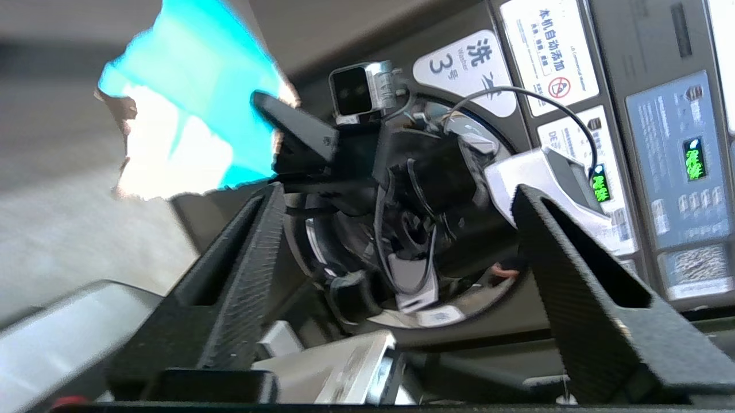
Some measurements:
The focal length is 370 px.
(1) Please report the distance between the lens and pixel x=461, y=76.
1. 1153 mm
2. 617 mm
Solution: 2. 617 mm
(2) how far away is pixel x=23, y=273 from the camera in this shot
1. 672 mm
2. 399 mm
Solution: 1. 672 mm
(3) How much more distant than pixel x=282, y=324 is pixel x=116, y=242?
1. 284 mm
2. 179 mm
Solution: 1. 284 mm
